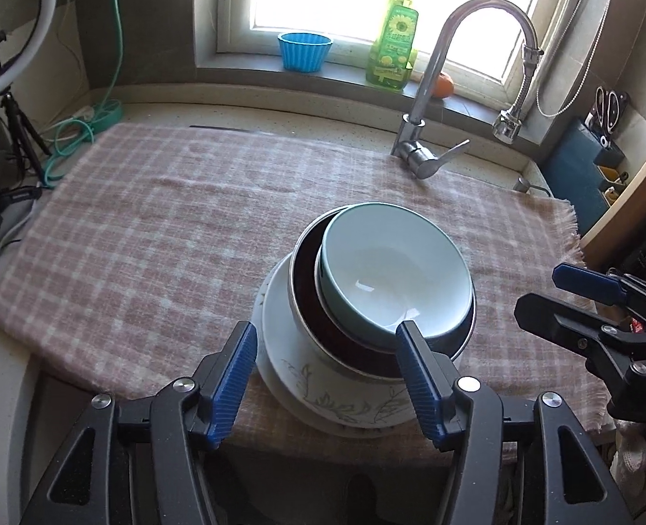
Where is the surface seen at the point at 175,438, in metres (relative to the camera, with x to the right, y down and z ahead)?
(-0.037, 0.045, 0.059)

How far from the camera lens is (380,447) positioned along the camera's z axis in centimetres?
23.8

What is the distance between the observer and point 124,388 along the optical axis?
22.5 cm

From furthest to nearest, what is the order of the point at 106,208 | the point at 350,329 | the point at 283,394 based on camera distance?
the point at 106,208, the point at 283,394, the point at 350,329

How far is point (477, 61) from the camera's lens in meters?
0.561

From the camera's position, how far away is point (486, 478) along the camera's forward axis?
0.149 ft

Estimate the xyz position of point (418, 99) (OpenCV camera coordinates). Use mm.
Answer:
(142, -241, 381)

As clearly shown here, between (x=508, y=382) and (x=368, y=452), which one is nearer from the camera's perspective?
(x=368, y=452)

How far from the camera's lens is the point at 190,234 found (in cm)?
33.1

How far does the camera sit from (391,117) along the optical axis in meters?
0.547

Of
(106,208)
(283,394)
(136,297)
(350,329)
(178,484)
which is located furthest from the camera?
(106,208)

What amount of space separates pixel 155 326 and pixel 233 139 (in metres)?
0.322

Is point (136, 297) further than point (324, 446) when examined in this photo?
Yes

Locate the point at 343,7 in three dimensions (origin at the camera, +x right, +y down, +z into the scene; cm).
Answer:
(4.5, -56.9, 48.7)

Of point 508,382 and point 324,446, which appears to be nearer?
point 324,446

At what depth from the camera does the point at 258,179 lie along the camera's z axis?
0.392m

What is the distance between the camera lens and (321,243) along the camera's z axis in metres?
0.203

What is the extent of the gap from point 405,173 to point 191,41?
510mm

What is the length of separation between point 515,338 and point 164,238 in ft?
1.482

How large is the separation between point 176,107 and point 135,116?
101 millimetres

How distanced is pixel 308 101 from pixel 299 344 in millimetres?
497

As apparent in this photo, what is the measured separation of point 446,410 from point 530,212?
0.539 meters

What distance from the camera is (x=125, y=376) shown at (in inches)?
9.11
